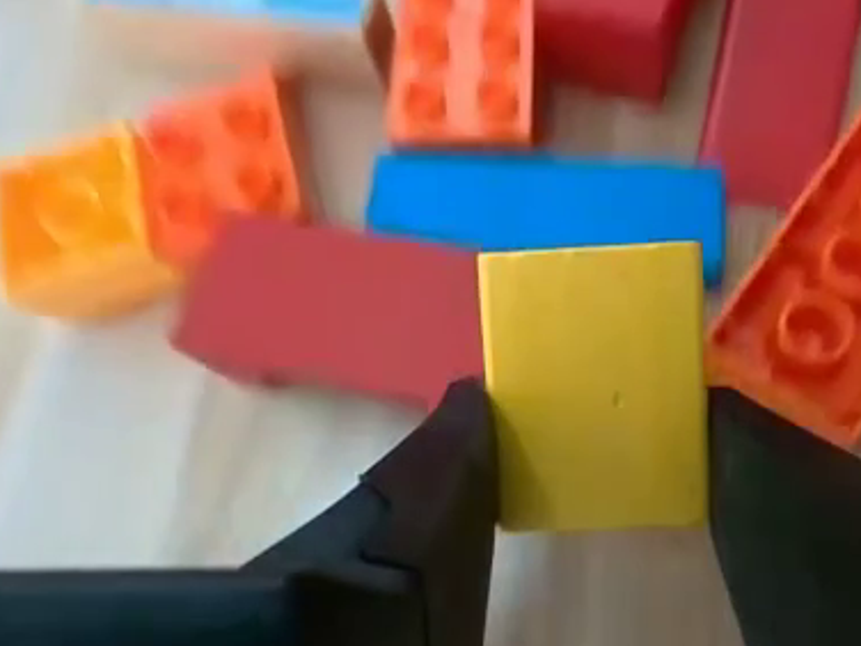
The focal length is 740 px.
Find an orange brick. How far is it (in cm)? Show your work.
Position in the image: (79, 269)
Edge pixels: (48, 154), (97, 316)
Size in pixels = √((97 − 48)² + (316 − 154)²) = 169 px
Real size ≈ 3.7 cm
Depth = focal length × real size / size in pixels = 740 × 3.7 / 169 = 16.2 cm
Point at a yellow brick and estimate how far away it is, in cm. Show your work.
Position in the image: (589, 310)
Edge pixels: (588, 248), (605, 527)
Size in pixels = √((605 − 588)² + (527 − 248)²) = 280 px
Real size ≈ 3.7 cm
Depth = focal length × real size / size in pixels = 740 × 3.7 / 280 = 9.8 cm
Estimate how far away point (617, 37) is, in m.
0.160
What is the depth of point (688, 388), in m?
0.096
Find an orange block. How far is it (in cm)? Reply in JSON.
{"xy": [832, 308], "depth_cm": 13.6}
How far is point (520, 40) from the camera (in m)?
0.166
